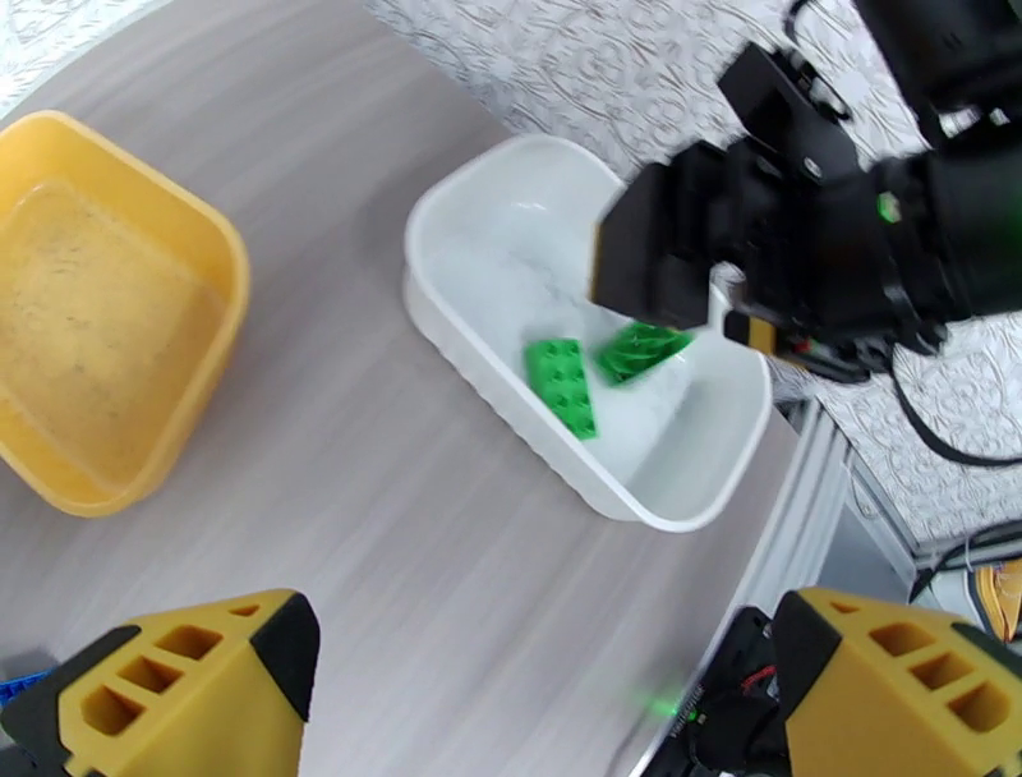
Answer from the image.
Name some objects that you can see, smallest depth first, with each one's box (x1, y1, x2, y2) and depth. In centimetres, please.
green toy brick: [525, 339, 598, 440], 32.4 cm
white plastic bin: [405, 135, 772, 533], 36.2 cm

